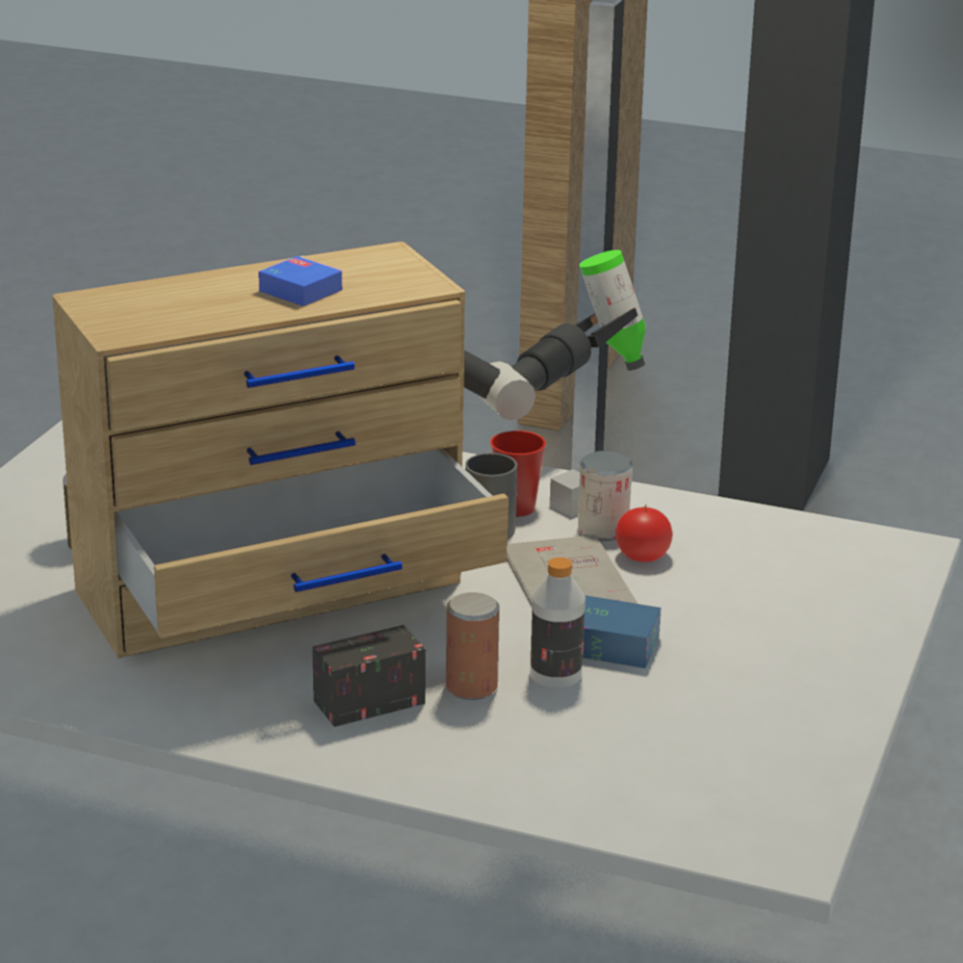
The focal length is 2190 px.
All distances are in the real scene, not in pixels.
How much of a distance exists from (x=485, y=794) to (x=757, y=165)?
233.0 cm

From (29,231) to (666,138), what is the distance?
216.7 cm

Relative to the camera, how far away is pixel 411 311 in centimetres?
277.0

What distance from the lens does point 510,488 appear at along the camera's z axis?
3.080m

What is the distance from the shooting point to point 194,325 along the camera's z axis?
8.826 ft

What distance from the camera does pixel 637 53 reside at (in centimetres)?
531.1

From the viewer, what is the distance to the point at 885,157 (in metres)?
7.120

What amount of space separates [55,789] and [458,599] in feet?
4.682

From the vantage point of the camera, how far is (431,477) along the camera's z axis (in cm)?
295.3

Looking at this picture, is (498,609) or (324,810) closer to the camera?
(498,609)

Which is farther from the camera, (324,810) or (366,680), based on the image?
(324,810)

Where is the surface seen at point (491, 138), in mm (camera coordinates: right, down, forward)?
(33, -1135, 7232)

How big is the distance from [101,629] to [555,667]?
602 millimetres

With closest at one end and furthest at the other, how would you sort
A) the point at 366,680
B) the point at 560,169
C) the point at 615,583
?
1. the point at 366,680
2. the point at 615,583
3. the point at 560,169

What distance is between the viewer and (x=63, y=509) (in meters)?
3.171

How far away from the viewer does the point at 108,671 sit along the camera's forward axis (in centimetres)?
277.9

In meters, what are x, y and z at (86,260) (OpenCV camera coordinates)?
(-1.117, -0.624, 6.177)
